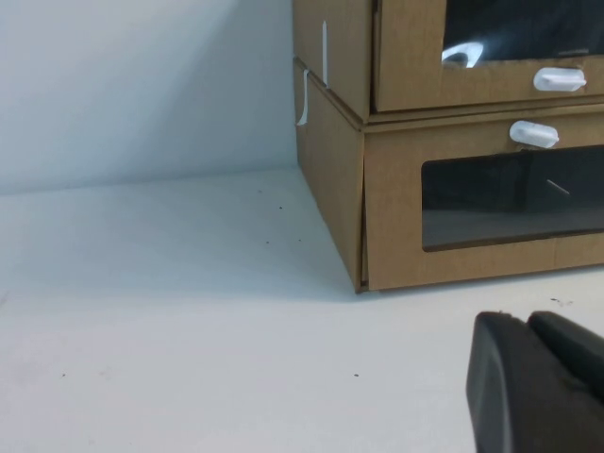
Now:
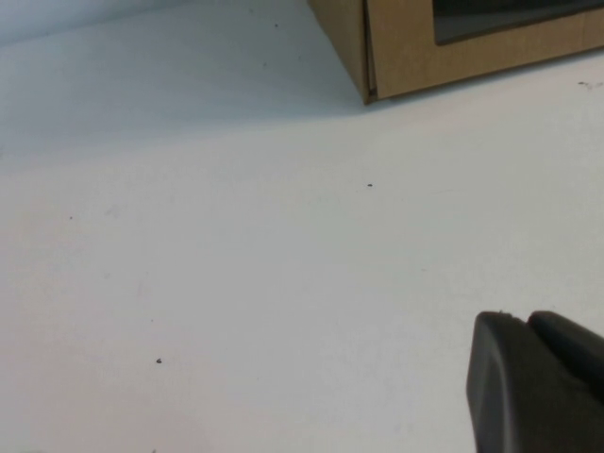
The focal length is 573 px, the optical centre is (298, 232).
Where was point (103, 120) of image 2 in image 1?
[109, 277]
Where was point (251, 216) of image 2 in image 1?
[240, 394]
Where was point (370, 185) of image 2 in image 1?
[356, 375]
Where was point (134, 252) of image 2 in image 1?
[121, 419]
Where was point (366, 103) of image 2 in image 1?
[358, 292]
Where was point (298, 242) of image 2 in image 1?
[284, 427]
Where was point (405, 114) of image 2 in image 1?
[392, 308]
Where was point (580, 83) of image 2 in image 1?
[553, 299]
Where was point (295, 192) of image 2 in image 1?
[285, 374]
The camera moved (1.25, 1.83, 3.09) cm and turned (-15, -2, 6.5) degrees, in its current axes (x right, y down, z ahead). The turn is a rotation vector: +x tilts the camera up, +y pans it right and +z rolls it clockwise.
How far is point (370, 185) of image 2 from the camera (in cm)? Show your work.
Match in image 1: (356, 375)
Lens distortion: small
Corrected for the turn = (356, 375) rotated by (15, 2, -6.5) degrees = (381, 214)
Shift in y = 214 - 185 = 29 px
Pixels from centre = 214 - 232 = -18 px
Depth = (focal length · move down - pixels from centre · move ahead) / shift = (573 · 1.83 - (-18) · 3.09) / 29 = (1048.59 - (-55.62)) / 29 = 1104.21 / 29 = 38.1 cm
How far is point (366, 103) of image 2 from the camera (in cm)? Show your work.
Match in image 1: (358, 292)
Lens distortion: small
Corrected for the turn = (358, 292) rotated by (15, 2, -6.5) degrees = (377, 133)
Shift in y = 133 - 103 = 30 px
Pixels from centre = 133 - 232 = -99 px
Depth = (focal length · move down - pixels from centre · move ahead) / shift = (573 · 1.83 - (-99) · 3.09) / 30 = (1048.59 - (-305.91)) / 30 = 1354.5 / 30 = 45.1 cm
